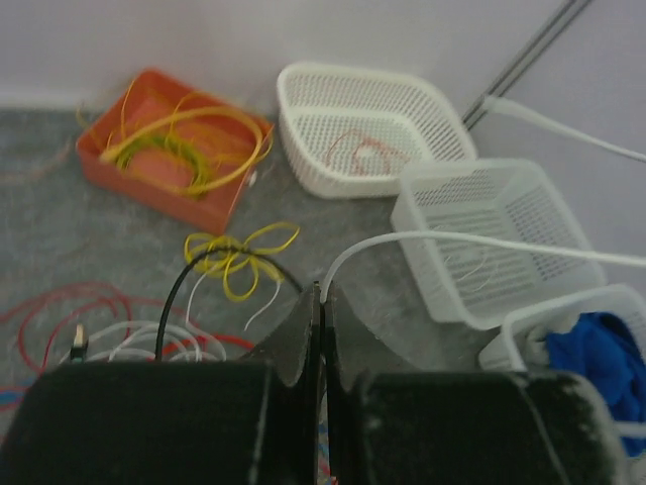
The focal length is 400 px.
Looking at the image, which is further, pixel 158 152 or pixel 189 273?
pixel 158 152

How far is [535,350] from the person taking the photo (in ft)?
1.86

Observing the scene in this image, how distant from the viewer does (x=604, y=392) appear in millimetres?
503

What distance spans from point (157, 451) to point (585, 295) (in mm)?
708

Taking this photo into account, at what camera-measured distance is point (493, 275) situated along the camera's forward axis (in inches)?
27.57

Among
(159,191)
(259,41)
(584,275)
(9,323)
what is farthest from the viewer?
(584,275)

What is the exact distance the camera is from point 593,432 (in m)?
0.03

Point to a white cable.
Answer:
[434,234]

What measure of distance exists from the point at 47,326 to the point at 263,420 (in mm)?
484

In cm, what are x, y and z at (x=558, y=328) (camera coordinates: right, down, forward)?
(35.2, 12.9, 59.9)

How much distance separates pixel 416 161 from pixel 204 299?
1.611 ft

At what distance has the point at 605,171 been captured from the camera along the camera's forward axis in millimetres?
697

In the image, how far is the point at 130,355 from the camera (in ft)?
1.41

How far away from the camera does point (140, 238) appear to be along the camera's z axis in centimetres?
49.8

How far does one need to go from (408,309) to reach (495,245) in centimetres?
25.1

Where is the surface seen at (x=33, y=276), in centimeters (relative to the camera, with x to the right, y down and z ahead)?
(-32.6, 3.5, 43.2)

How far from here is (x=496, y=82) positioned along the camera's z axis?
0.84 meters
